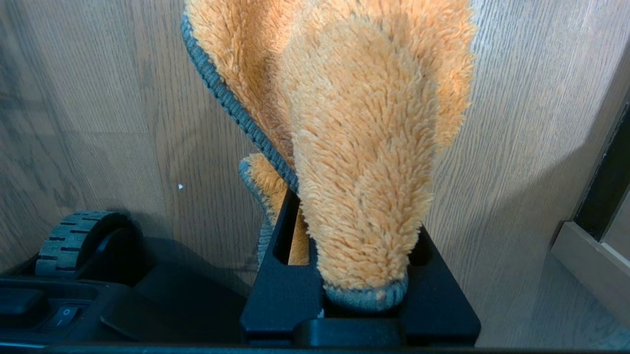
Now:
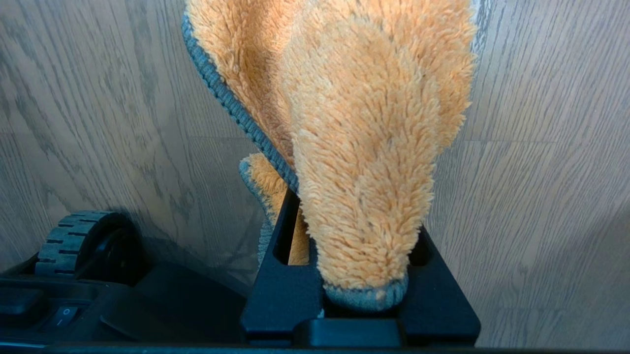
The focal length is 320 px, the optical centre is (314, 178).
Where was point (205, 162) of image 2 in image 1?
[81, 150]
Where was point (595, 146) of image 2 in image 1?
[458, 144]
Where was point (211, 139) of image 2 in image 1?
[82, 128]
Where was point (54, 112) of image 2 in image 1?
out of view
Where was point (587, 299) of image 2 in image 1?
[479, 299]
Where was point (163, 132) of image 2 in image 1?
[35, 119]
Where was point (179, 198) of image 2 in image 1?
[62, 185]
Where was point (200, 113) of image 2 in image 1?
[67, 102]
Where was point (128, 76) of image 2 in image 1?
out of view
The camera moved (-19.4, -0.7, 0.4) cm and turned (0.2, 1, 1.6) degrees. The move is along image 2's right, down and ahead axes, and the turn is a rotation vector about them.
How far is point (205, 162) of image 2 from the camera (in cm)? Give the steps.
Same point in image 1: (81, 150)
Lens distortion: small
Corrected for the turn = (81, 150) rotated by (-0.2, -1, -1.6) degrees = (72, 157)
Parallax in x = 72 - 205 = -133 px
Pixels from centre = 72 - 314 = -242 px
Depth = (focal length * move right - pixels from centre * move ahead) / parallax = (320 * (-19.4) - (-242) * 0.4) / (-133) = (-6208 - (-96.8)) / (-133) = -6111.2 / (-133) = 45.9 cm
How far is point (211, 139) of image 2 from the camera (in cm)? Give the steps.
Same point in image 1: (82, 128)
Lens distortion: small
Corrected for the turn = (82, 128) rotated by (-0.2, -1, -1.6) degrees = (72, 135)
Parallax in x = 72 - 211 = -139 px
Pixels from centre = 72 - 314 = -242 px
Depth = (focal length * move right - pixels from centre * move ahead) / parallax = (320 * (-19.4) - (-242) * 0.4) / (-139) = (-6208 - (-96.8)) / (-139) = -6111.2 / (-139) = 44.0 cm
